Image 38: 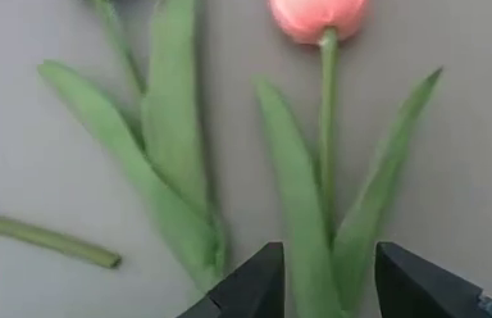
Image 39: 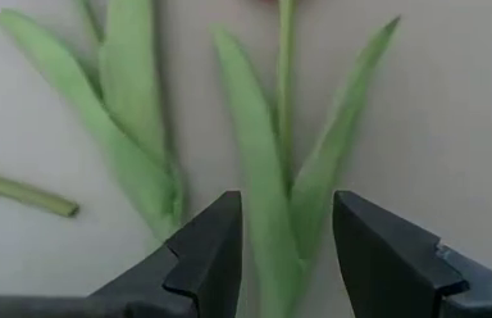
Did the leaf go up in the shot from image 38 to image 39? yes
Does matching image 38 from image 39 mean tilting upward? yes
